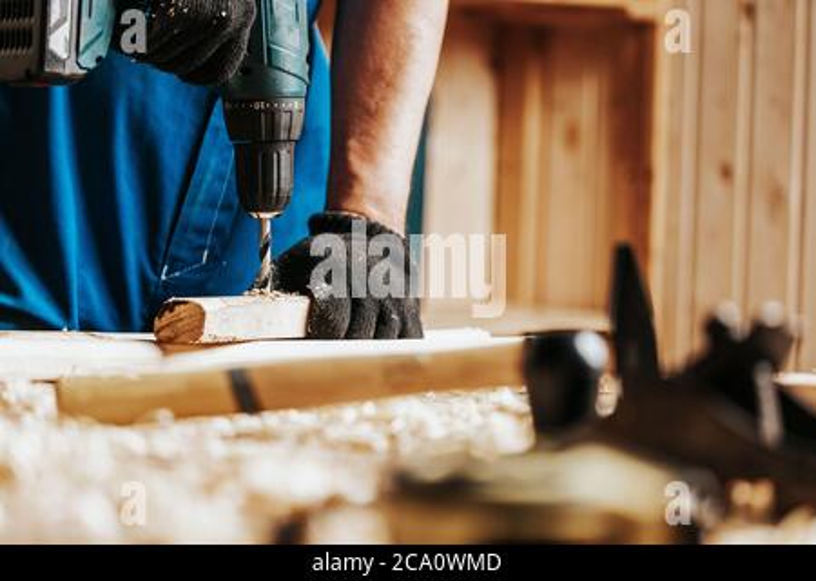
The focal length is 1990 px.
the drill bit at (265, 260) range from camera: 6 feet
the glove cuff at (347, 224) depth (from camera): 6 feet
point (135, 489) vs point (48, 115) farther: point (48, 115)
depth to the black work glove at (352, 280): 5 feet
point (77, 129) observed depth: 6 feet
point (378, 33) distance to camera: 6 feet
